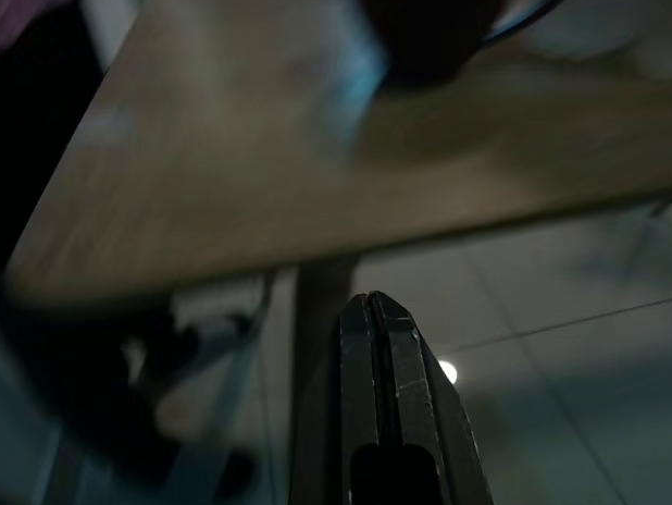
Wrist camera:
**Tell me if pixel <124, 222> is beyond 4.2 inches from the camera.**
Yes.

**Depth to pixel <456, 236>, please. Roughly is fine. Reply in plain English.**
7 inches, roughly.

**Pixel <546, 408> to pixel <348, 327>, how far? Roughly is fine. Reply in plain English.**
approx 34 inches

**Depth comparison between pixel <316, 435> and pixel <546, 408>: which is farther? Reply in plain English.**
That's pixel <546, 408>.

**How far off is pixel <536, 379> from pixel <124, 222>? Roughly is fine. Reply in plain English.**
Around 33 inches, point to point.

